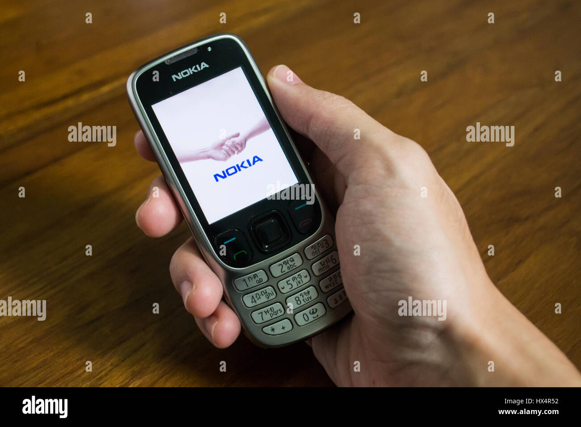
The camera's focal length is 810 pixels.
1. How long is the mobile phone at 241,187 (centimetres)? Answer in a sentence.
The span of the mobile phone at 241,187 along its longest direction is 10.7 cm.
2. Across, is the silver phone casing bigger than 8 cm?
No
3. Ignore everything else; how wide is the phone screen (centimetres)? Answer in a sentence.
A grasp on the phone screen requires a jaw opening of about 3.3 cm.
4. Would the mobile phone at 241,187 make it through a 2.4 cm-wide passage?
No
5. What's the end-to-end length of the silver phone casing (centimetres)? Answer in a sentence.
Physically, the silver phone casing is about 10.6 cm in length.
